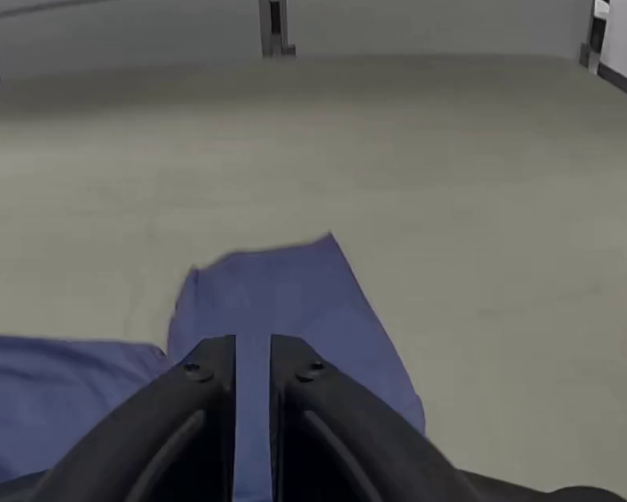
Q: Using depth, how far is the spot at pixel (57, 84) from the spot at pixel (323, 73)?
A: Roughly 24.0 inches
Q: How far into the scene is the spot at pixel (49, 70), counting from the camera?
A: Roughly 49.2 inches
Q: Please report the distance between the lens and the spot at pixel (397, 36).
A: Roughly 52.7 inches
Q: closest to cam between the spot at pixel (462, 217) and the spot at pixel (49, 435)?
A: The spot at pixel (49, 435)
